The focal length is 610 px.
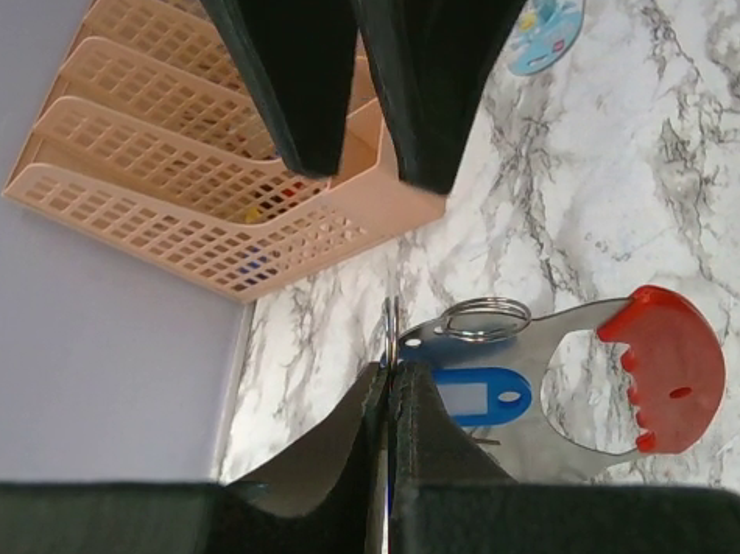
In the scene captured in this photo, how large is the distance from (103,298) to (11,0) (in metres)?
0.33

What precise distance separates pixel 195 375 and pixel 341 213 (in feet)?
0.91

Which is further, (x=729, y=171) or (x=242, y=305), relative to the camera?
(x=242, y=305)

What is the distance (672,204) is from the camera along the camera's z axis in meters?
0.39

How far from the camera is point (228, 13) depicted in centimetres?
13.7

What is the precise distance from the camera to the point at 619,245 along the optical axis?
0.41 metres

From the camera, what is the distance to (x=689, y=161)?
0.40 m

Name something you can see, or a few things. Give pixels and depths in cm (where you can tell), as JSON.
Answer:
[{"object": "keyring", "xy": [667, 372]}, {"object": "blue-headed key", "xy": [482, 392], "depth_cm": 15.2}]

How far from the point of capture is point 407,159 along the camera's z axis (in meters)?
0.13

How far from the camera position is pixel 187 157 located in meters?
0.66

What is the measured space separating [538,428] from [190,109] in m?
0.64

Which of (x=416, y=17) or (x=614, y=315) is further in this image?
(x=614, y=315)

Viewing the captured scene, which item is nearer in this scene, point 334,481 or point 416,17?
point 334,481

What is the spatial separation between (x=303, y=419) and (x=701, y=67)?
0.45m

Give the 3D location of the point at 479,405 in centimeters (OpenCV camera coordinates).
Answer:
(2.8, 3.3, 15.5)

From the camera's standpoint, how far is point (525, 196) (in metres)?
0.49

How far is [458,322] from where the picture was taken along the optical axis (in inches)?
5.55

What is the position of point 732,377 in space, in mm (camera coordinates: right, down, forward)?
(203, 56, 321)
